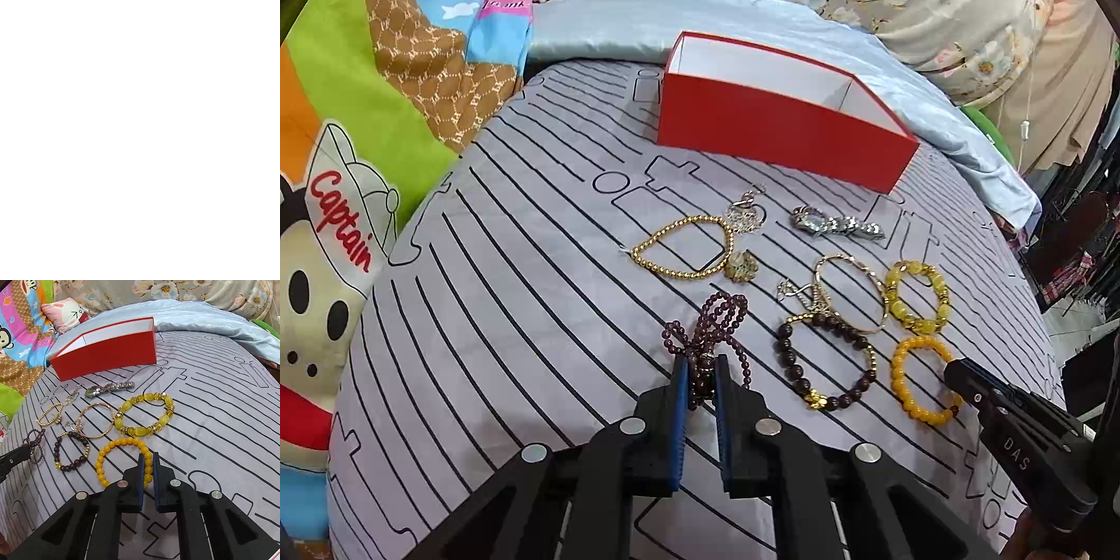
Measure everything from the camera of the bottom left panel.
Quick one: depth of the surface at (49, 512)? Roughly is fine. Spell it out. eleven centimetres
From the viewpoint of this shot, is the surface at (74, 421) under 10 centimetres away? no
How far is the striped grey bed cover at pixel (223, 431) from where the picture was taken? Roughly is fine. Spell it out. thirteen centimetres
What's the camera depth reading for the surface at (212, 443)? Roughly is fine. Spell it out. thirteen centimetres
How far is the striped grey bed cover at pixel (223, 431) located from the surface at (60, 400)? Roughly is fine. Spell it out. twenty-seven centimetres
